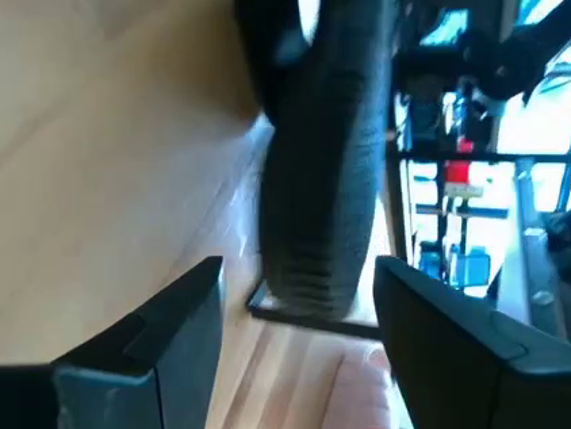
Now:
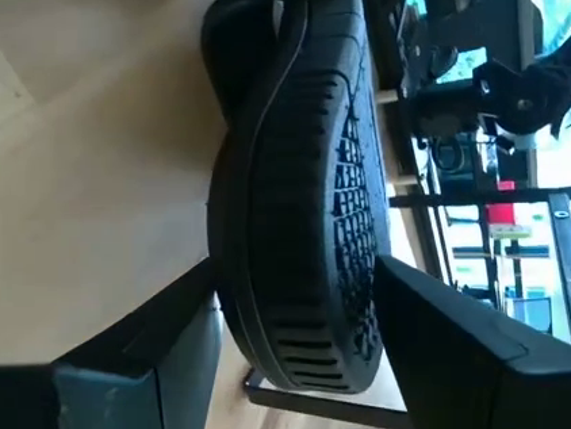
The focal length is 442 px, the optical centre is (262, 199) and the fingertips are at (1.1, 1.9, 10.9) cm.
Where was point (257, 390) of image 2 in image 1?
[258, 310]
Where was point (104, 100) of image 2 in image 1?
[155, 42]
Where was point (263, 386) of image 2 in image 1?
[263, 306]
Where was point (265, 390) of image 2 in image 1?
[265, 310]
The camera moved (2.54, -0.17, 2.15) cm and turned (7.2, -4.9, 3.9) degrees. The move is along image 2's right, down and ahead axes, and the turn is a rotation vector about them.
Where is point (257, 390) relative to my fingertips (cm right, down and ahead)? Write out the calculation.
Same point in image 1: (258, 310)
Lens distortion: small
Corrected for the turn = (258, 310) rotated by (-7.2, 4.9, -3.9) degrees = (306, 371)
Disparity in x = 306 − 257 = 49 px
Pixels from centre = 306 − 262 = 44 px
Depth = (focal length × move right − pixels from centre × move ahead) / disparity = (442 × 2.54 − 44 × 2.15) / 49 = (1122.68 − 94.6) / 49 = 1028.08 / 49 = 21.0 cm
Right of the camera = (x − centre x) × depth / focal length = (257 − 262) × 21.0 / 442 = -0.2 cm
Down from the camera = (y − centre y) × depth / focal length = (390 − 199) × 21.0 / 442 = 9.1 cm
From the fingertips = (right, down, depth) − fingertips = (-0.2, 9.1, 21.0) − (1.1, 1.9, 10.9) = (-1.3, 7.2, 10.1) cm
Between the fingers? no
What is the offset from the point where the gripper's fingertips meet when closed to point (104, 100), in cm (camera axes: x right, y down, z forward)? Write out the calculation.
Same point in image 1: (155, 42)
Lens distortion: small
Corrected for the turn = (155, 42) rotated by (-7.2, 4.9, -3.9) degrees = (189, 110)
Disparity in x = 189 − 104 = 85 px
Pixels from centre = 189 − 262 = -73 px
Depth = (focal length × move right − pixels from centre × move ahead) / disparity = (442 × 2.54 − (-73) × 2.15) / 85 = (1122.68 − (-156.95)) / 85 = 1279.63 / 85 = 15.1 cm
Right of the camera = (x − centre x) × depth / focal length = (104 − 262) × 15.1 / 442 = -5.4 cm
Down from the camera = (y − centre y) × depth / focal length = (100 − 199) × 15.1 / 442 = -3.4 cm
From the fingertips = (right, down, depth) − fingertips = (-5.4, -3.4, 15.1) − (1.1, 1.9, 10.9) = (-6.5, -5.3, 4.2) cm
Between the fingers? no
